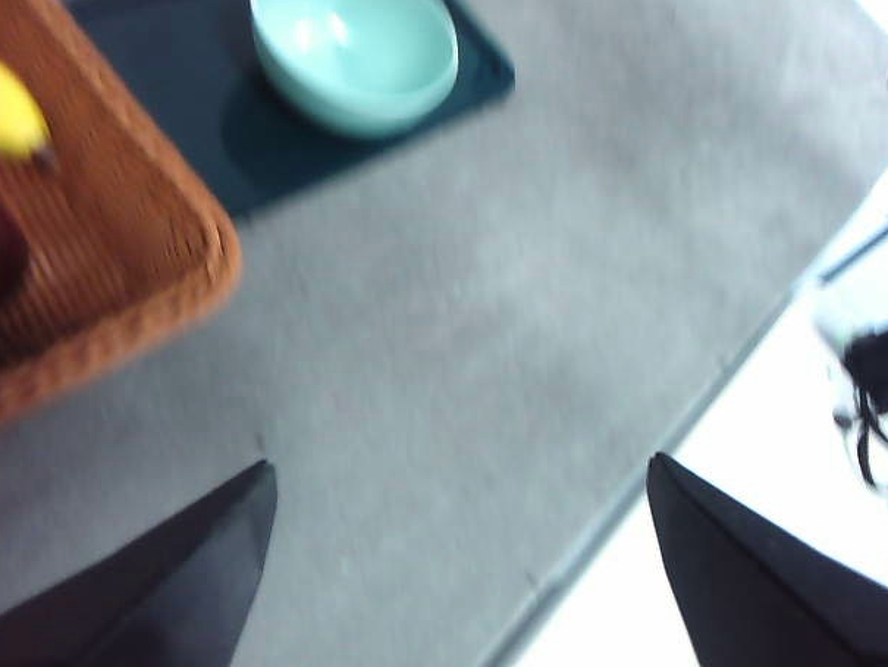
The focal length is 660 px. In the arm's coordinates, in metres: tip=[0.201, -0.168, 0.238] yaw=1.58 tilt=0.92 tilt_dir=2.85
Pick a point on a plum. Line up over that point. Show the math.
Plum: at (0, 249)
Spot straight below the gripper: (295, 603)
Error right in the image ≈ -0.134 m
Error up in the image ≈ 0.112 m
Image right, in the arm's axes = (cos(yaw), sin(yaw)) = (cos(1.58), sin(1.58)) = (-0.009, 1.000)
Image up, in the arm's axes = (-sin(yaw), cos(yaw)) = (-1.000, -0.009)
Move = error right × image right + error up × image up = -0.134 × (-0.009, 1.000) + 0.112 × (-1.000, -0.009) = (-0.111, -0.135) m
Goal = tip + move = (0.201, -0.168) + (-0.111, -0.135) = (0.090, -0.303) m
Distance to move = √((-0.111)² + (-0.135)²) = 0.175 m
Already lined up (within 0.02 m)? 0.175 ≥ 0.02, so no
